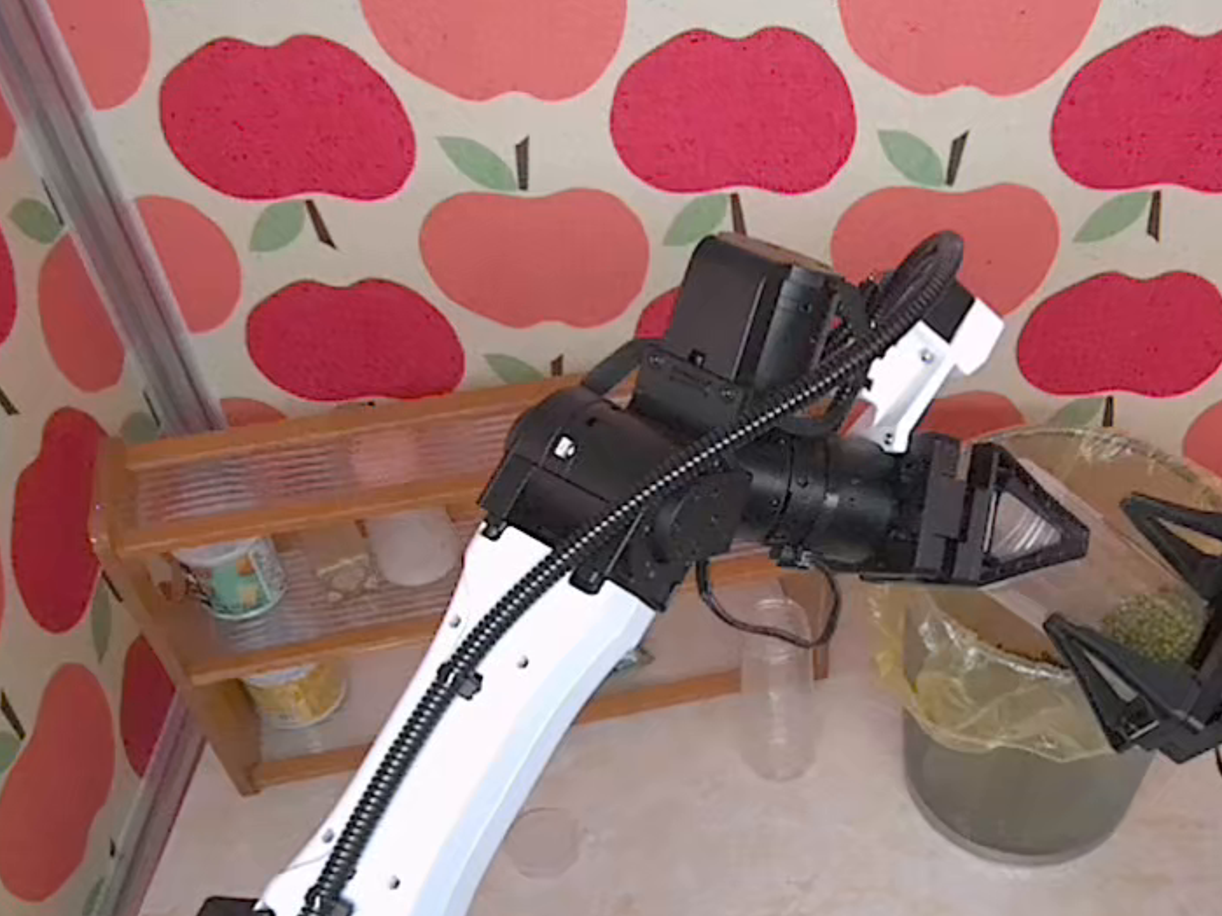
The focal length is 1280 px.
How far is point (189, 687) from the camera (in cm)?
91.6
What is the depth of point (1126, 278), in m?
1.09
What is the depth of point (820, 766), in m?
1.06
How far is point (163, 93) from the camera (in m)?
0.95
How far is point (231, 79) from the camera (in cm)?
94.5
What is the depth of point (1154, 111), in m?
0.97
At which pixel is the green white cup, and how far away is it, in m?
(245, 579), 0.929 m
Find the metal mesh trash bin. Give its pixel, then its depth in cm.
(992, 803), 100.0 cm
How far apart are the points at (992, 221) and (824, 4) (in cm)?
22.0
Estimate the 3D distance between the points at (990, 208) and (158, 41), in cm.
62.9
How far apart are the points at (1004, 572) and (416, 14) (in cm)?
63.8
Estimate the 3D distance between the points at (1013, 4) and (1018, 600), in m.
0.52
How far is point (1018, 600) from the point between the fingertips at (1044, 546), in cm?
3.1
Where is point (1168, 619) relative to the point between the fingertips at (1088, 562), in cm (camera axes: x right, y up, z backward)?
4.7, -2.9, -2.0
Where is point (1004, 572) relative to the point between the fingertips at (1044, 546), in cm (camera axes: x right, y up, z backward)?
-3.1, -1.7, 6.4
